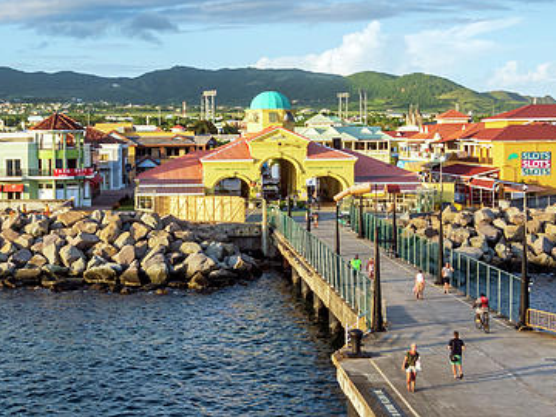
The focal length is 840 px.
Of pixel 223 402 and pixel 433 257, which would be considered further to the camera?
pixel 433 257

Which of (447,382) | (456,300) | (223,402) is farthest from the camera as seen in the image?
(456,300)

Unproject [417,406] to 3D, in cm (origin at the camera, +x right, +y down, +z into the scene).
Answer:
(479, 694, 2992)

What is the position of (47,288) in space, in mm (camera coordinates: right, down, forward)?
(-18828, 6534, 66352)

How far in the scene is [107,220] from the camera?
252 ft

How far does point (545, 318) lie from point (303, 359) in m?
12.8

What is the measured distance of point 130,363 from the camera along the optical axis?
4502 cm

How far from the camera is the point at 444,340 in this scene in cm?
3908

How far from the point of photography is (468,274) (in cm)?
5048

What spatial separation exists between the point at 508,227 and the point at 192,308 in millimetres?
36908

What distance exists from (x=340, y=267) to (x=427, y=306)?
673 centimetres

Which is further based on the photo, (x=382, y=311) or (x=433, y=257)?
(x=433, y=257)

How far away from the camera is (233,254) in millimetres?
74310

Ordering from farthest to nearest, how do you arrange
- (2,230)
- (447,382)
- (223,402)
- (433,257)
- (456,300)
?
(2,230), (433,257), (456,300), (223,402), (447,382)

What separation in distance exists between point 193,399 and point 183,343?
410 inches

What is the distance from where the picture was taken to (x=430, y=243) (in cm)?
6264

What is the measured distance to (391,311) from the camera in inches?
1783

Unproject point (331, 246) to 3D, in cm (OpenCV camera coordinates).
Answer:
(402, 300, 6627)

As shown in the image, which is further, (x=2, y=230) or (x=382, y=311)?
(x=2, y=230)

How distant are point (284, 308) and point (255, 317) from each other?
162 inches

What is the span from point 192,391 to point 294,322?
16.8 metres

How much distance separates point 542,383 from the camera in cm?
3280

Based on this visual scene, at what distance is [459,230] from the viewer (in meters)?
80.7
